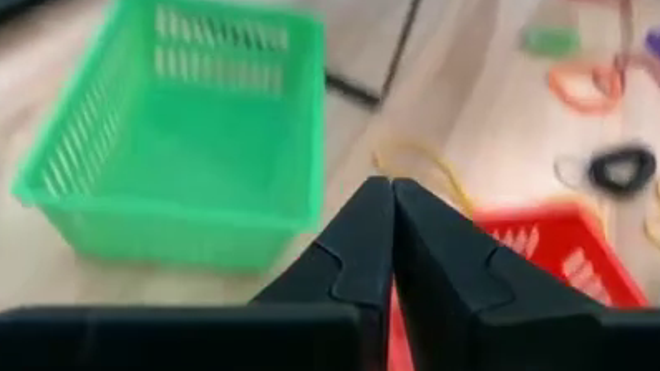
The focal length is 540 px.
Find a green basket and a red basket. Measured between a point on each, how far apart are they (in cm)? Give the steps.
Green basket: pixel (171, 171), depth ≈ 28.0 cm
Red basket: pixel (551, 232), depth ≈ 24.6 cm
Difference in the image plane ≈ 18.7 cm
Depth difference = 28.0 − 24.6 = 3.4 cm
Distance = √(difference in the image plane² + depth difference²) = √(18.7² + 3.4²) = 19.0 cm
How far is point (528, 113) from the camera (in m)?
0.385
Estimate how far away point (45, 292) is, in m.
0.220
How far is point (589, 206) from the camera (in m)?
0.329
